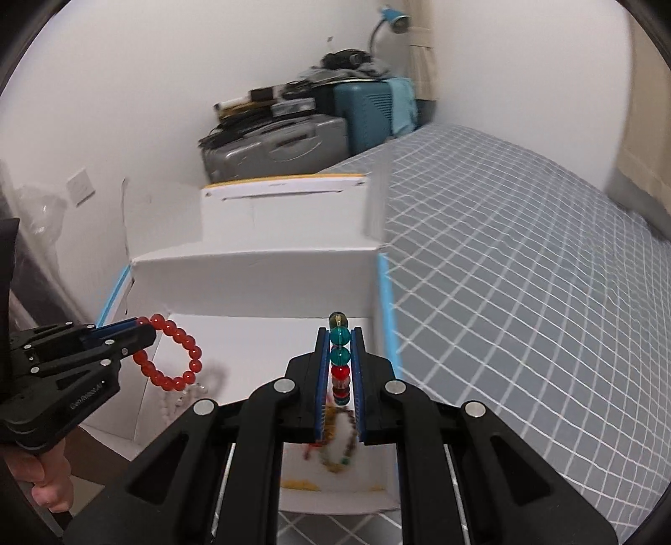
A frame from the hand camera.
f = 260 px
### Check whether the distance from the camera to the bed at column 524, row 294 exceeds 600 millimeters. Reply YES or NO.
NO

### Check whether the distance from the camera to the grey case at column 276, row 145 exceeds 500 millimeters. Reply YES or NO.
YES

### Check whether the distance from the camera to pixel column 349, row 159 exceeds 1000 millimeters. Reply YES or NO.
NO

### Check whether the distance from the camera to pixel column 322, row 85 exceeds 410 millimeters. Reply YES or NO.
YES

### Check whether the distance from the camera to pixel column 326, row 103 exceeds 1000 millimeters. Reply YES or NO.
NO

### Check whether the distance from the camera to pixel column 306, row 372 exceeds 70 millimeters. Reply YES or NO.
YES

